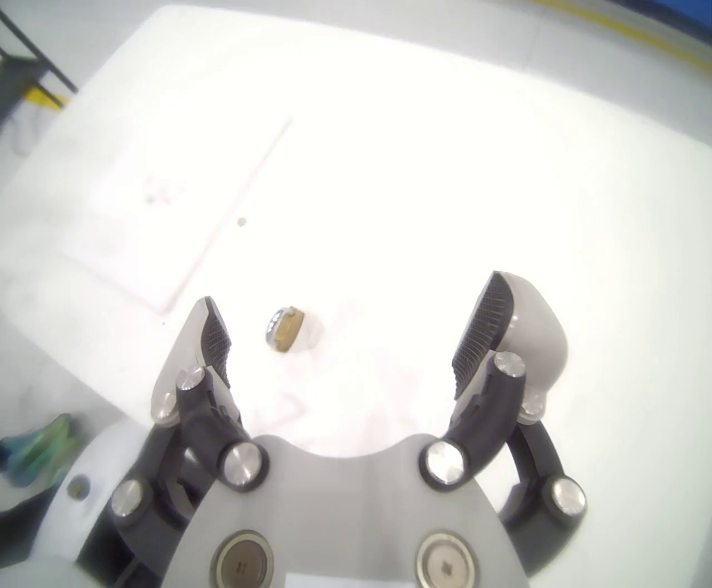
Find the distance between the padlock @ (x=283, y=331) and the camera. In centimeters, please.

Roughly 24.2 centimeters from the viewpoint.

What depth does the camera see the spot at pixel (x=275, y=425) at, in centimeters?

Depth: 25.9 centimeters.

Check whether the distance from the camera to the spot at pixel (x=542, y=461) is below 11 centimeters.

Yes

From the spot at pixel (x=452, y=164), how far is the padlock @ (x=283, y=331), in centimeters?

The distance is about 27.3 centimeters.

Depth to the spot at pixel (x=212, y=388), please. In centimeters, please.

8.0 centimeters from the camera.

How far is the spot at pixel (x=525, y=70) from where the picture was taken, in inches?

Looks like 44.4 inches.

